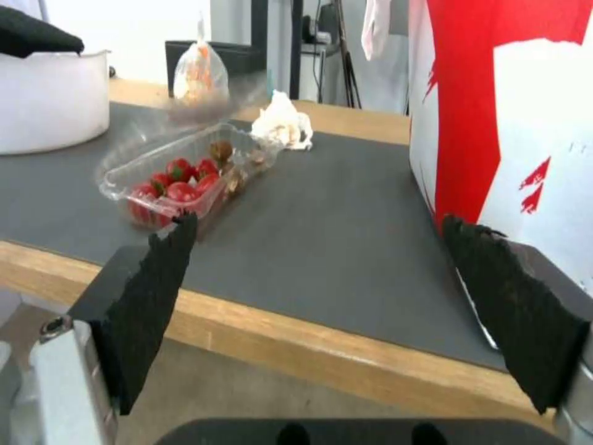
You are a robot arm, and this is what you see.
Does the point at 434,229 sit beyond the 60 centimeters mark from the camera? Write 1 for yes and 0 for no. 0
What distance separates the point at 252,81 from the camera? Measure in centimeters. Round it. I'd say 73 centimeters.
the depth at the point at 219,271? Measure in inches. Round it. Looks like 9 inches.
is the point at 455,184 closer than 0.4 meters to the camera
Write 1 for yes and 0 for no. 1
